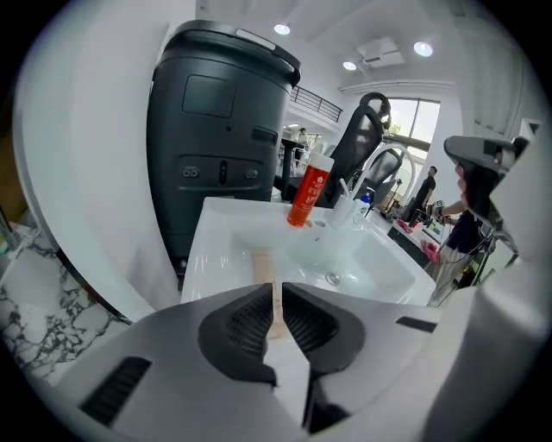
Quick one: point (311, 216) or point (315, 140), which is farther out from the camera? point (315, 140)
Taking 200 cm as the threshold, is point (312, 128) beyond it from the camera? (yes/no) Yes
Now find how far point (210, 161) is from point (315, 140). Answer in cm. 581.1
